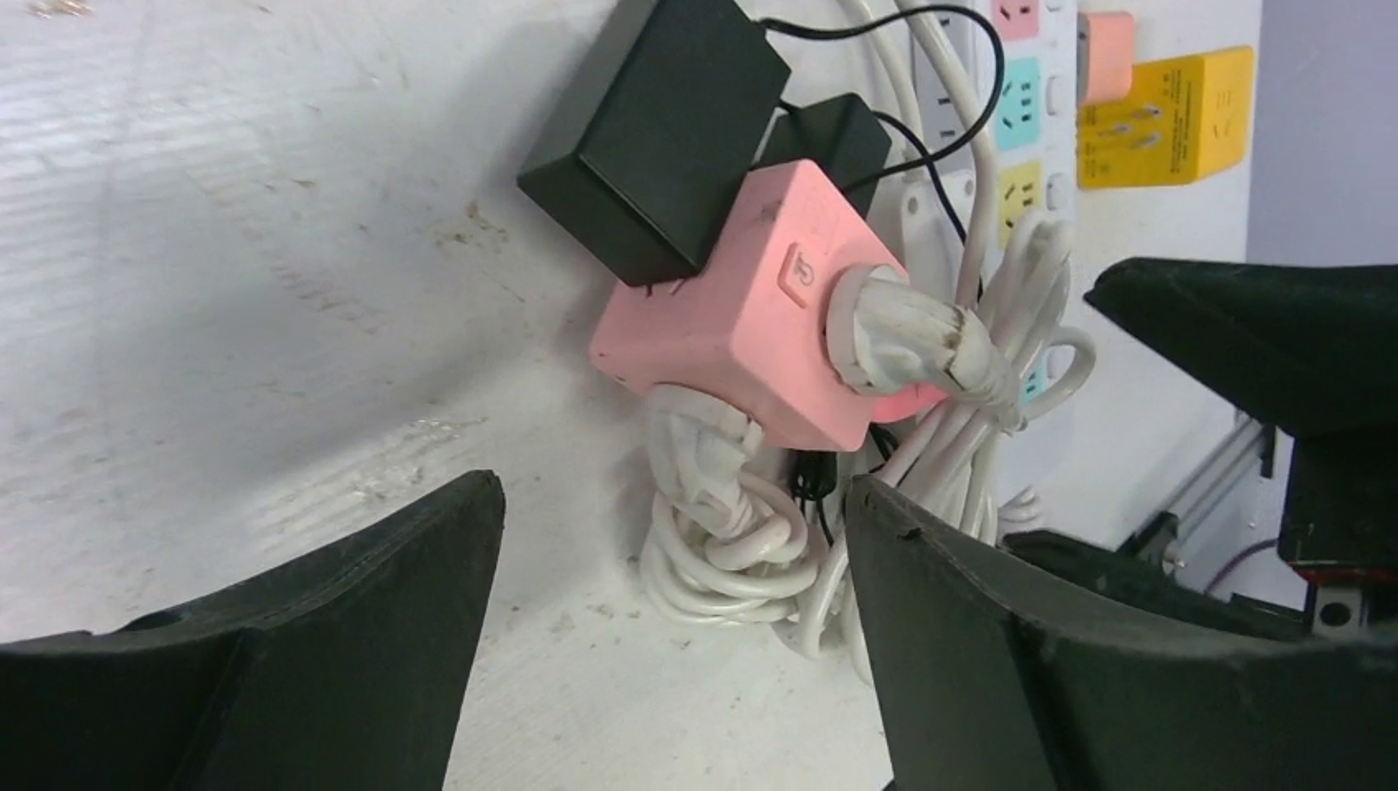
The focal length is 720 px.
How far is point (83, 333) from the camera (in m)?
0.16
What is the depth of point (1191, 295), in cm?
16.3
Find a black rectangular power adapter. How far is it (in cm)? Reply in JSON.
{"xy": [648, 144], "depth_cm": 16.9}
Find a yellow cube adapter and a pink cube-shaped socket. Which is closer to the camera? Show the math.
Yellow cube adapter: pixel (1168, 135), depth ≈ 35.3 cm
Pink cube-shaped socket: pixel (716, 333), depth ≈ 16.8 cm
Compare the depths: 16.8 < 35.3
Closer to the camera: pink cube-shaped socket
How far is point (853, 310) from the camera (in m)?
0.18
